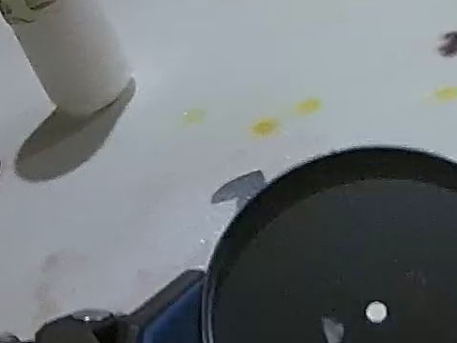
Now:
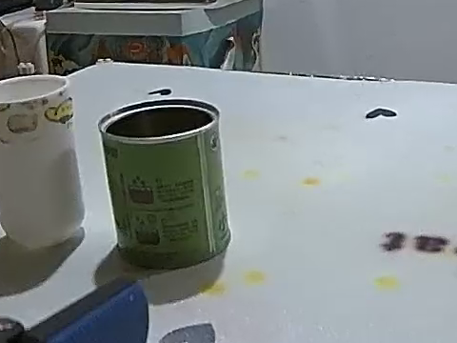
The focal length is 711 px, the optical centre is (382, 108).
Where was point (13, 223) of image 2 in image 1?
[60, 94]
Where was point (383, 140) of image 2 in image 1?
out of view
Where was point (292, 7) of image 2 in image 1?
out of view
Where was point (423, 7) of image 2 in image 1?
out of view
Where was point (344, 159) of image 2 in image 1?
out of view
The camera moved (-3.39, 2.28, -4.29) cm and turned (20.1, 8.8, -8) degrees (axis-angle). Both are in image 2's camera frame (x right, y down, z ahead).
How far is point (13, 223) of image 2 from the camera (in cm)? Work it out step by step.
Same point in image 1: (60, 94)
Lens distortion: too large to triangulate
Estimated depth ≈ 40.6 cm
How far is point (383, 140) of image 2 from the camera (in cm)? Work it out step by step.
Same point in image 1: out of view, so can't triangulate
Estimated depth ≈ 60.5 cm
